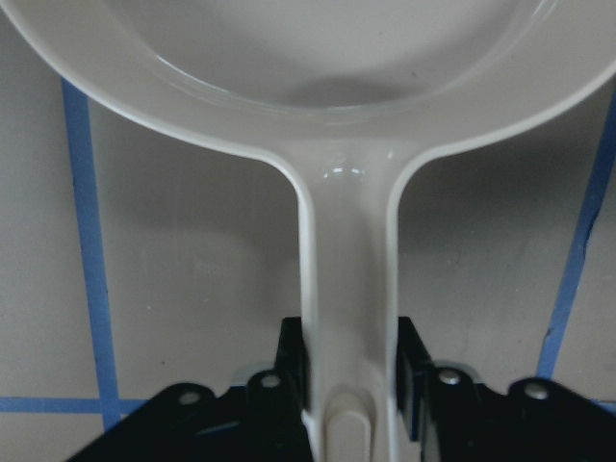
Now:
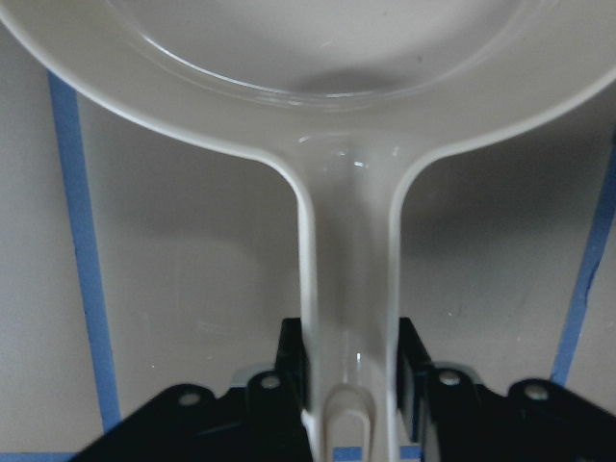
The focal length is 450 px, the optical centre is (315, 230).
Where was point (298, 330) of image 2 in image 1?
on the gripper
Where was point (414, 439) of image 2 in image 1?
on the gripper
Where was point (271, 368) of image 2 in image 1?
on the gripper
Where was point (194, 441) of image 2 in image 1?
on the gripper
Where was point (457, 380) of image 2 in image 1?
on the gripper
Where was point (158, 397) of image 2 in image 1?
on the gripper
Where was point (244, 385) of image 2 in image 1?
on the gripper
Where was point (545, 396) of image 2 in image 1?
on the gripper
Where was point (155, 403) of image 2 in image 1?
on the gripper
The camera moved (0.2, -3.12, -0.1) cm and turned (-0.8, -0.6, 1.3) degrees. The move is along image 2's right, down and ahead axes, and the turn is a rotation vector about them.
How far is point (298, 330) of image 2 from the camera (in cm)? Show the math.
Match in image 1: it moves with the camera, so can't triangulate
Estimated depth: about 14.2 cm
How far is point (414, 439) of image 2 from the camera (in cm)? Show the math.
Match in image 1: it moves with the camera, so can't triangulate
Estimated depth: about 12.3 cm
